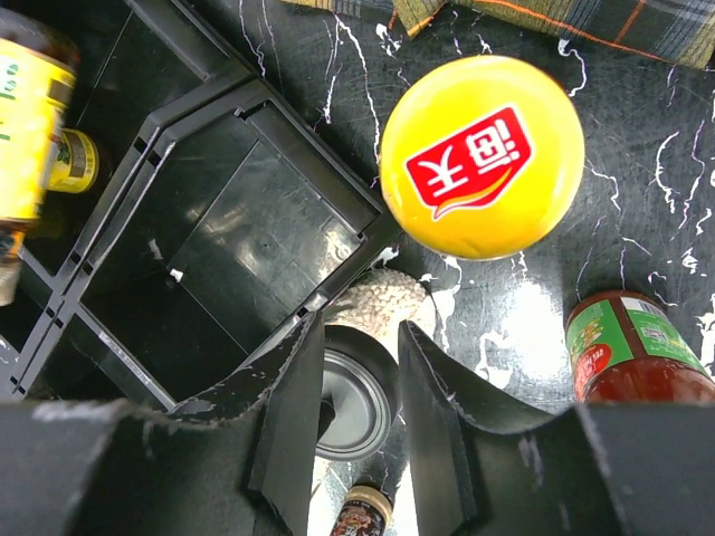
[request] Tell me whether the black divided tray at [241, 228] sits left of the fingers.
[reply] yes
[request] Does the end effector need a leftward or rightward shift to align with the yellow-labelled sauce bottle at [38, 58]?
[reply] left
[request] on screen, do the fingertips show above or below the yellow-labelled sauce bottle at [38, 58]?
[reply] below
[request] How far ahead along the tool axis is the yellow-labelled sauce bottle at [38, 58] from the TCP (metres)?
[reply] 0.143 metres
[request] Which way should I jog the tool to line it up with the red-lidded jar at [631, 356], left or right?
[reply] right
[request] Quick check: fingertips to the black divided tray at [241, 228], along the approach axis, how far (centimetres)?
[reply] 14.2 centimetres
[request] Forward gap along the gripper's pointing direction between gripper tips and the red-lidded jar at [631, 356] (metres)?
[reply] 0.006 metres
